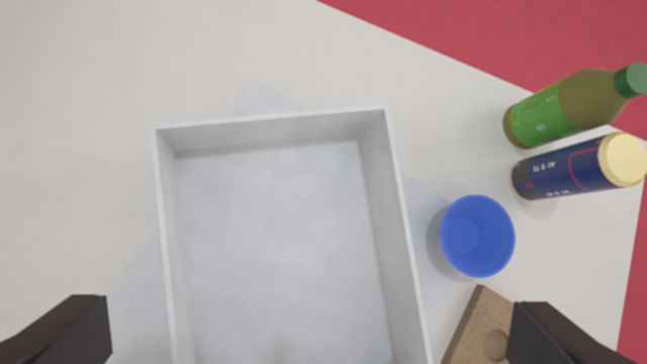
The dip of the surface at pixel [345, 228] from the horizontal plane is 0°.
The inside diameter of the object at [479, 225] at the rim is 8.3cm.
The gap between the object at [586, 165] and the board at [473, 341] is 12.0cm.
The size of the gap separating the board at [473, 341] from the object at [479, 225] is 2.2cm.
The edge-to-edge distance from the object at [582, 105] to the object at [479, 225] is 9.3cm.
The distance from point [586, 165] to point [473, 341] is 21.6cm.
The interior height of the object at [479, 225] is 3.2cm.
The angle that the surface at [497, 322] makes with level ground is 0°.
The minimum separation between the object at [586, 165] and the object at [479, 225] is 4.6cm.
